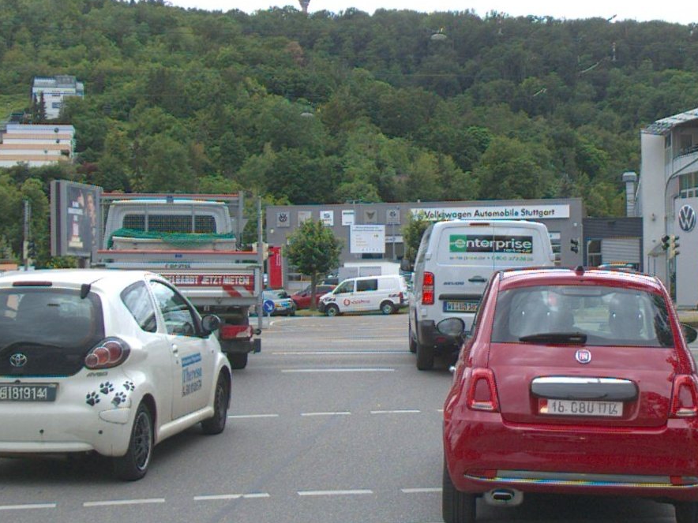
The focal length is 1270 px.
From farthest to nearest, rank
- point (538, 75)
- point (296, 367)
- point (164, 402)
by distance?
point (538, 75)
point (296, 367)
point (164, 402)

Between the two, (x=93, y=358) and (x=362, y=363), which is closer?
(x=93, y=358)

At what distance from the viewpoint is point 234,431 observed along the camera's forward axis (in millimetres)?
11537

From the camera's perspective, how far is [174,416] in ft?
32.2

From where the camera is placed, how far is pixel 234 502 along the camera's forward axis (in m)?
8.28

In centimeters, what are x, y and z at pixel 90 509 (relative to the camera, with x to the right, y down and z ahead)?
(-163, 149, 815)

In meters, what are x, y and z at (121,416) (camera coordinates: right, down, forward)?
(-1.50, 0.97, 8.51)

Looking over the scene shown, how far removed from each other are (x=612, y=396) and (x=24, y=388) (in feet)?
13.1

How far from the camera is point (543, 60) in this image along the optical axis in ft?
104

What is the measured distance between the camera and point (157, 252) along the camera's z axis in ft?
58.2

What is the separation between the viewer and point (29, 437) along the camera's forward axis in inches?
337

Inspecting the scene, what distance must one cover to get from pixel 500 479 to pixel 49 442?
329cm

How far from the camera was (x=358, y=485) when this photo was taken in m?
8.83

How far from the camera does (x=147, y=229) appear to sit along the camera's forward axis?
18.4 meters

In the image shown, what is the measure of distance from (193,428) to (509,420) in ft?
13.6

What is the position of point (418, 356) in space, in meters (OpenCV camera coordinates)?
(1.08, 1.40, 19.65)

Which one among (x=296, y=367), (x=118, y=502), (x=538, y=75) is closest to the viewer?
(x=118, y=502)

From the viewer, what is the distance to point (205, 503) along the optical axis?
8.25m

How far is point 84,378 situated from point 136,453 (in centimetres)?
67

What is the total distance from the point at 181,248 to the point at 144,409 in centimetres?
875

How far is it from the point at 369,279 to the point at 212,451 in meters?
57.2

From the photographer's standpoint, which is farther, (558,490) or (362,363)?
(362,363)

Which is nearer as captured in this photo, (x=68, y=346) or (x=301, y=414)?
(x=68, y=346)
